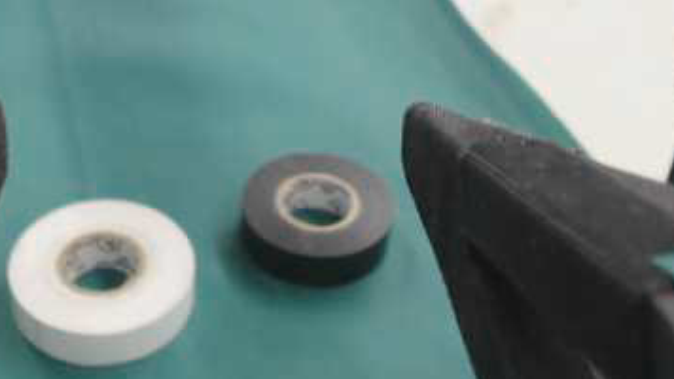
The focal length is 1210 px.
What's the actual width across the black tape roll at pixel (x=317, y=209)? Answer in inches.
Around 2.5 inches
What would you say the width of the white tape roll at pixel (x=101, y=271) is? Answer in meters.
Around 0.075 meters
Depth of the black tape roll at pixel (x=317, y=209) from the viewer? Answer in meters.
Around 0.552 meters
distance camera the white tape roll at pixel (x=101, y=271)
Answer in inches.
Around 20.4 inches
